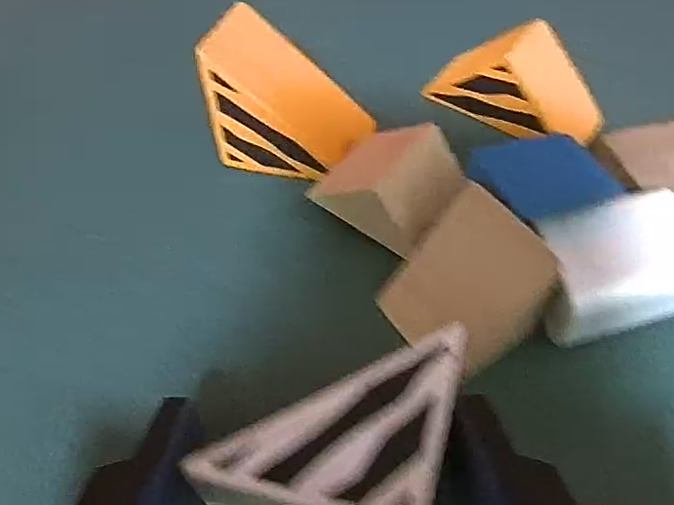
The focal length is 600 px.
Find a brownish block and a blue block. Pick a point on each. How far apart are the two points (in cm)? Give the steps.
Brownish block: at (398, 181), depth ~ 14.9 cm
Blue block: at (538, 177), depth ~ 13.6 cm
Offset in the image plane ~ 3.2 cm
Depth offset = 14.9 - 13.6 = 1.3 cm
Straight-line distance = sqrt(offset in the image plane**2 + depth offset**2) = sqrt(3.2**2 + 1.3**2) = 3.5 cm
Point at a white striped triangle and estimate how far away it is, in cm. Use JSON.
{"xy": [343, 468], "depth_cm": 9.6}
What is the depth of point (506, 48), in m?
0.173
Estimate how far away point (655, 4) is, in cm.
25.0
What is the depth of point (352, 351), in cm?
14.2
